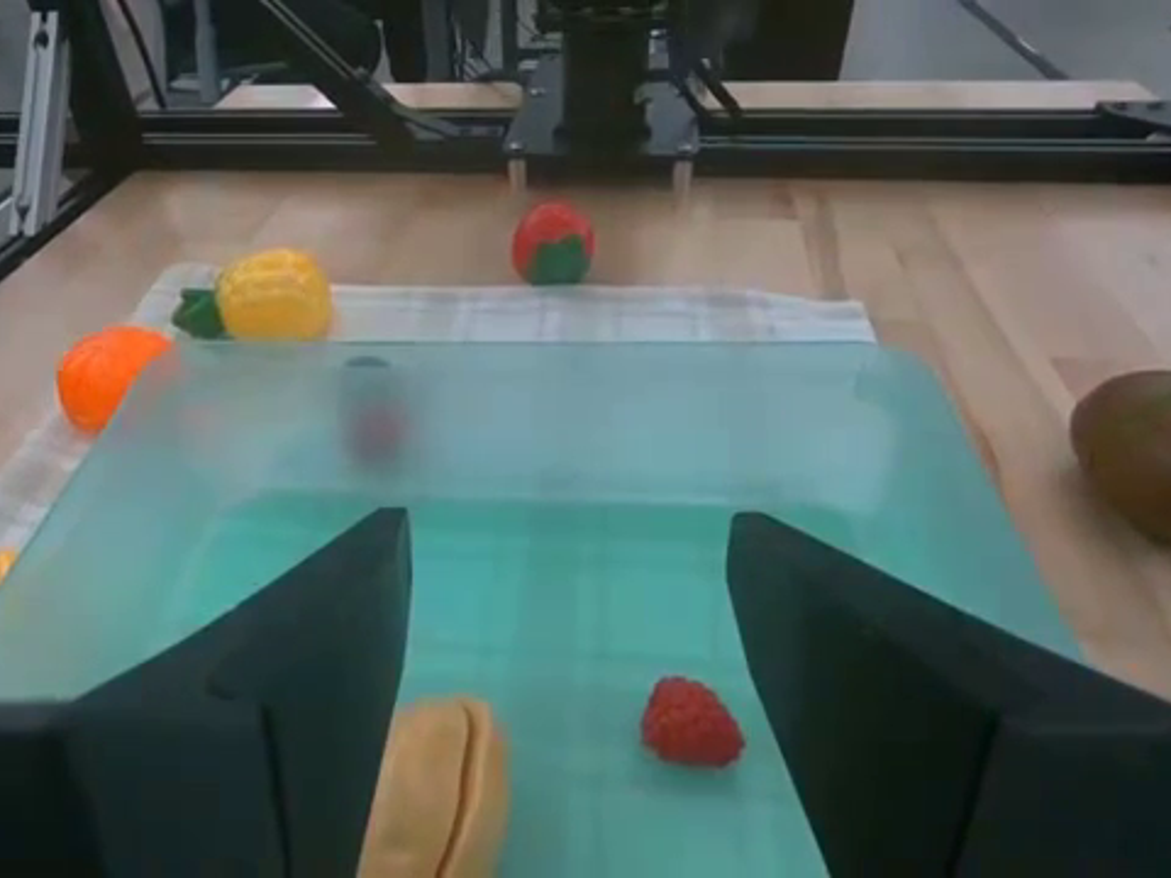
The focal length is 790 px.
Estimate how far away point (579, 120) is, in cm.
51.5
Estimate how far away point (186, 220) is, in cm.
52.1
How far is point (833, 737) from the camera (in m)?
0.080
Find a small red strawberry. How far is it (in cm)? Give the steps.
Position in the image: (691, 732)
Edge pixels: (645, 708), (742, 741)
Span in pixels = √((742 - 645)² + (741 - 708)²) = 102 px
Physical span ≈ 2.7 cm
Depth = focal length · physical span / span in pixels = 790 · 2.7 / 102 = 20.9 cm
